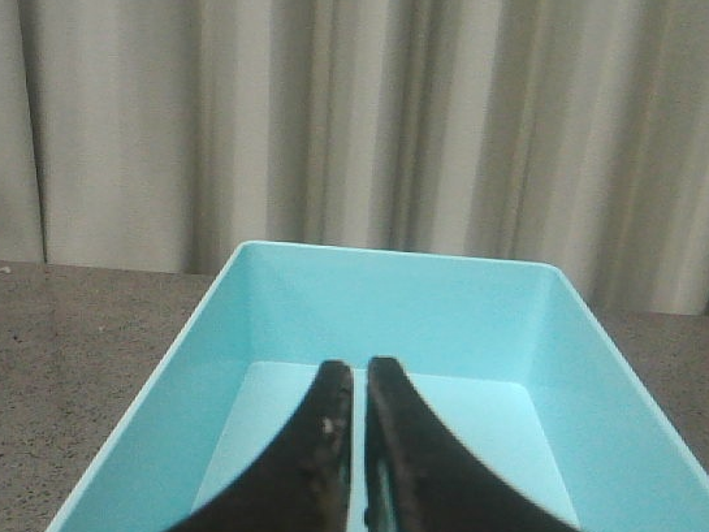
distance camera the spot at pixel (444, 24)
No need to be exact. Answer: 0.63 metres
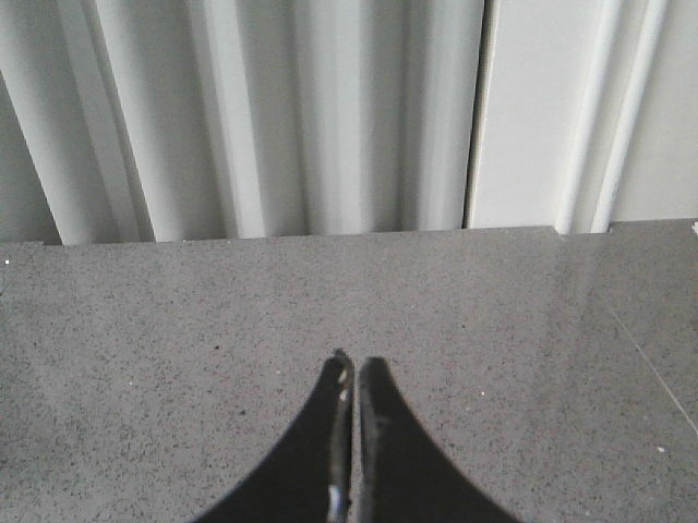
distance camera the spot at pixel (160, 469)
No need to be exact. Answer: 0.42 metres
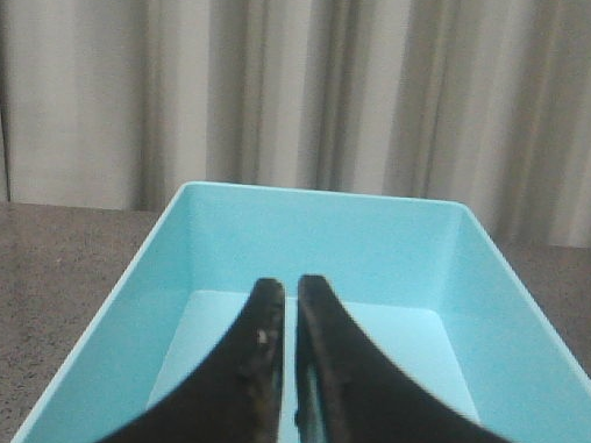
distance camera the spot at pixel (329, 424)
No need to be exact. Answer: 0.06 metres
